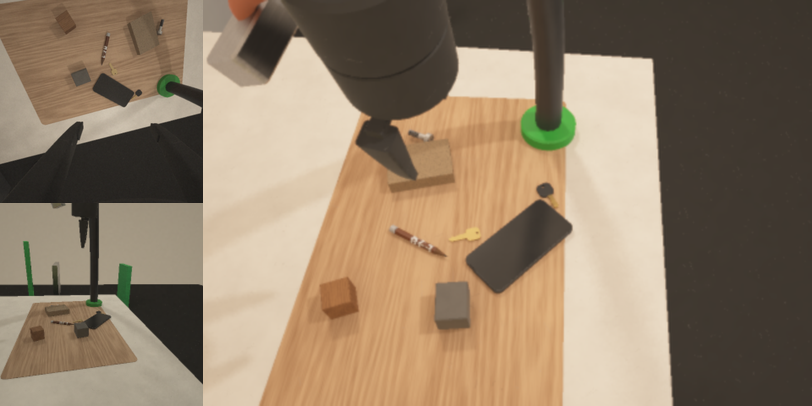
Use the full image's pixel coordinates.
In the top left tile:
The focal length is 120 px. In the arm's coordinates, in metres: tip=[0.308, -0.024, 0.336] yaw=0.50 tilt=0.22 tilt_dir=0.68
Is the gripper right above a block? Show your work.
Block: at (81, 77)
Spot straight below the gripper: (91, 77)
Gap right in the picture ~ -0.034 m
Gap up in the picture ~ 0.007 m
Picture right, in the arm's axes = (cos(yaw), sin(yaw)) = (cos(0.50), sin(0.50)) = (0.878, 0.479)
Picture up, in the arm's axes = (-sin(yaw), cos(yaw)) = (-0.479, 0.878)
Move = gap right * picture right + gap up * picture up = -0.034 * (0.878, 0.479) + 0.007 * (-0.479, 0.878) = (-0.033, -0.010) m
Target = tip + move = (0.308, -0.024) + (-0.033, -0.010) = (0.275, -0.034) m
Length of the move = sqrt((-0.033)**2 + (-0.010)**2) = 0.034 m
Lined up (within 0.02 m)? 0.034 >= 0.02, so no
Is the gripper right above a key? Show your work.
Key: at (113, 70)
Spot straight below the gripper: (91, 77)
Gap right in the picture ~ 0.076 m
Gap up in the picture ~ 0.026 m
Picture right, in the arm's axes = (cos(yaw), sin(yaw)) = (cos(0.50), sin(0.50)) = (0.878, 0.479)
Picture up, in the arm's axes = (-sin(yaw), cos(yaw)) = (-0.479, 0.878)
Move = gap right * picture right + gap up * picture up = 0.076 * (0.878, 0.479) + 0.026 * (-0.479, 0.878) = (0.054, 0.059) m
Target = tip + move = (0.308, -0.024) + (0.054, 0.059) = (0.362, 0.035) m
Length of the move = sqrt(0.054**2 + 0.059**2) = 0.080 m
Lined up (within 0.02 m)? 0.080 >= 0.02, so no
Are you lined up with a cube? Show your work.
Cube: at (66, 22)
Spot straight below the gripper: (91, 77)
Gap right in the picture ~ -0.063 m
Gap up in the picture ~ 0.147 m
Picture right, in the arm's axes = (cos(yaw), sin(yaw)) = (cos(0.50), sin(0.50)) = (0.878, 0.479)
Picture up, in the arm's axes = (-sin(yaw), cos(yaw)) = (-0.479, 0.878)
Move = gap right * picture right + gap up * picture up = -0.063 * (0.878, 0.479) + 0.147 * (-0.479, 0.878) = (-0.126, 0.099) m
Target = tip + move = (0.308, -0.024) + (-0.126, 0.099) = (0.182, 0.075) m
Length of the move = sqrt((-0.126)**2 + 0.099**2) = 0.160 m
Lined up (within 0.02 m)? 0.160 >= 0.02, so no
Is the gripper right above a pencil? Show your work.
Pencil: at (105, 47)
Spot straight below the gripper: (91, 77)
Gap right in the picture ~ 0.045 m
Gap up in the picture ~ 0.094 m
Picture right, in the arm's axes = (cos(yaw), sin(yaw)) = (cos(0.50), sin(0.50)) = (0.878, 0.479)
Picture up, in the arm's axes = (-sin(yaw), cos(yaw)) = (-0.479, 0.878)
Move = gap right * picture right + gap up * picture up = 0.045 * (0.878, 0.479) + 0.094 * (-0.479, 0.878) = (-0.006, 0.104) m
Target = tip + move = (0.308, -0.024) + (-0.006, 0.104) = (0.302, 0.080) m
Length of the move = sqrt((-0.006)**2 + 0.104**2) = 0.104 m
Lined up (within 0.02 m)? 0.104 >= 0.02, so no
